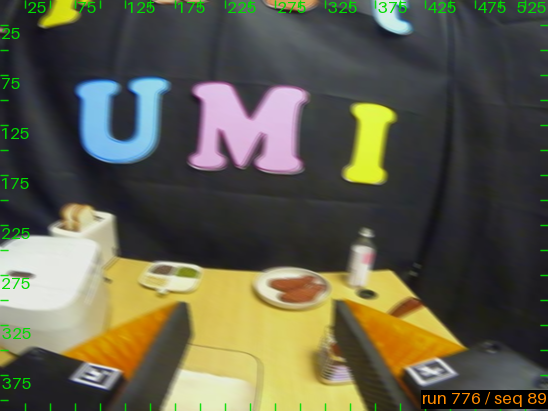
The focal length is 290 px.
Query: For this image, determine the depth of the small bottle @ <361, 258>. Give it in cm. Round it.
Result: 76 centimetres
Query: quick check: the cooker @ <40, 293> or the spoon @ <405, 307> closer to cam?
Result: The cooker
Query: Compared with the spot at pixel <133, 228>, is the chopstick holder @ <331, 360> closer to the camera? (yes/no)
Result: Yes
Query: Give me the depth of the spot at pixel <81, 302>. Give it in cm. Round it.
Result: 33 centimetres
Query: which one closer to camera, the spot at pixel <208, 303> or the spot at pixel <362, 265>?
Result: The spot at pixel <208, 303>
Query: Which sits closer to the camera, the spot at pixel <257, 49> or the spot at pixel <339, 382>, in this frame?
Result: The spot at pixel <339, 382>
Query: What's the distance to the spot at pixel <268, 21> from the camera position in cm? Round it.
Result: 76 centimetres
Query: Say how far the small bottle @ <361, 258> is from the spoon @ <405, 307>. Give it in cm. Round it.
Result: 35 centimetres
